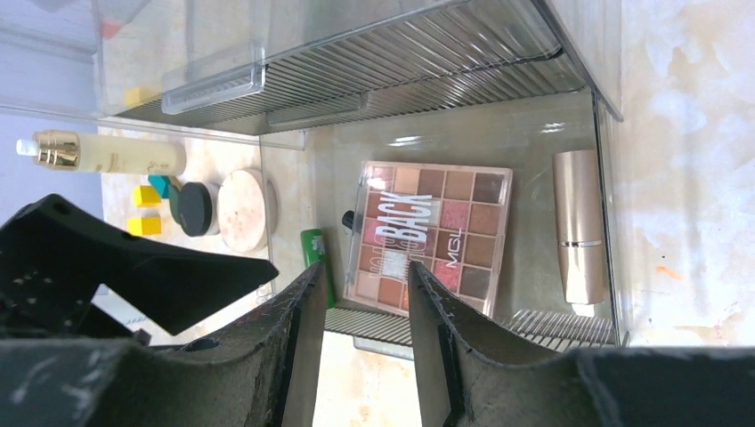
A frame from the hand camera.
**What is the vector from the point where the gripper's fingertips close together to the white bottle? Camera axes: x right, y down, z forward. Unit: centimeters.**
(-31.9, -8.8, 24.6)

**What translation, in centimeters, carries the fingertip point onto the green tube? Express it along the camera axes: x right, y down, z forward.**
(-5.0, -0.1, 17.4)

**Give the 3D coordinates of the beige disc relative to the camera origin, in centimeters, with the axis convention x right, y down, z forward.**
(-13.9, 0.4, 39.5)

